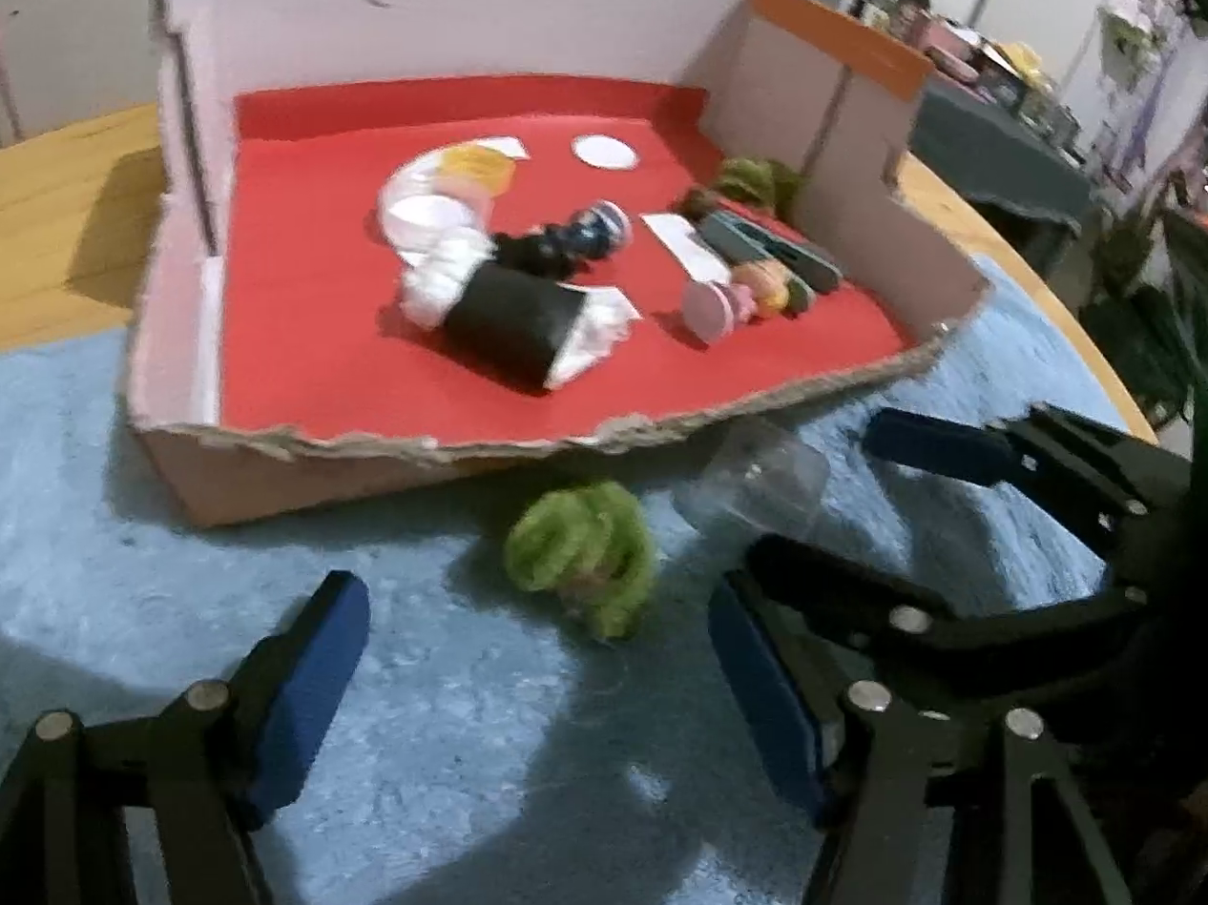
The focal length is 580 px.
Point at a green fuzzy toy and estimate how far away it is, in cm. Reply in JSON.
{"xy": [583, 543], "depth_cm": 11.8}
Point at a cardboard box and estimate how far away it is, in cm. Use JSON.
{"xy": [276, 22], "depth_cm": 18.4}
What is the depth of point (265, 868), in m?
0.084
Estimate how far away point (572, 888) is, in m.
0.094
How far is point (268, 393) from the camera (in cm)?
14.7
